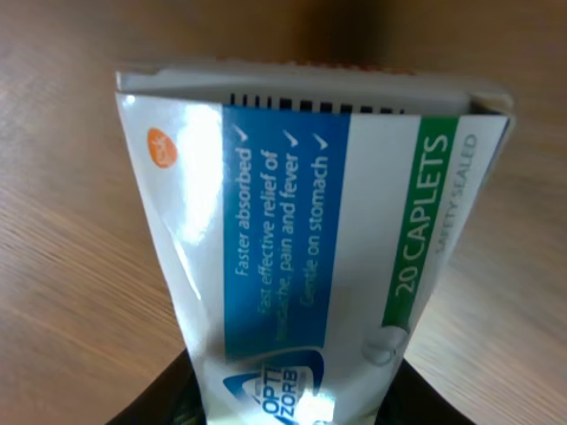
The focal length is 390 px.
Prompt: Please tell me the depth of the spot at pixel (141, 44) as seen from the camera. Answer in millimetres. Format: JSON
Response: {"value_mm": 86}

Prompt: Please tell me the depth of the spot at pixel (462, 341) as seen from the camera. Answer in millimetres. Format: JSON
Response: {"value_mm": 123}

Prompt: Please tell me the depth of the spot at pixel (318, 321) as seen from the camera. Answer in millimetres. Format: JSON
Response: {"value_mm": 59}

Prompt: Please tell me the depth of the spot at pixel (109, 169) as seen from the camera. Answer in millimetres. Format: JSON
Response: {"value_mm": 102}

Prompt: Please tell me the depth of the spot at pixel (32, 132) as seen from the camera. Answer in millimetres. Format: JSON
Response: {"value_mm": 98}

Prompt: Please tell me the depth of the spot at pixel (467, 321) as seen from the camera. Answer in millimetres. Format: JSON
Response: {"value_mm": 119}

